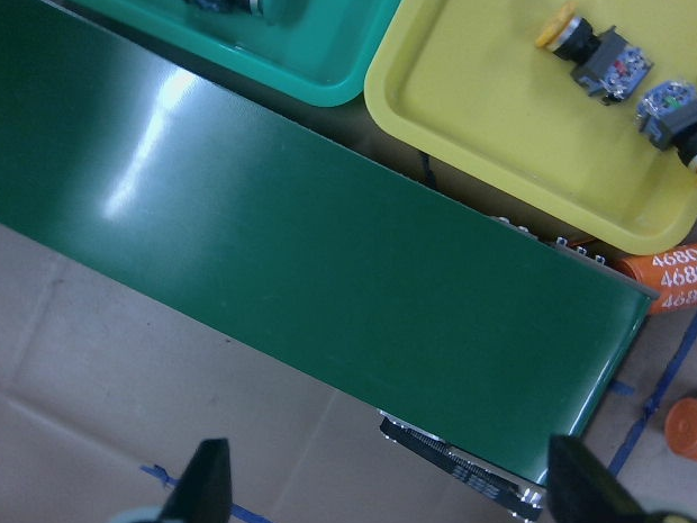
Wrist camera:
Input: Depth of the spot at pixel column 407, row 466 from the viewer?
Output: ~435 millimeters
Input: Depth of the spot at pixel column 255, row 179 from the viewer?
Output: ~345 millimeters
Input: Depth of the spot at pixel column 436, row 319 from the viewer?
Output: ~349 millimeters
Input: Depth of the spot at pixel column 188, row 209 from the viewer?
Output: ~349 millimeters
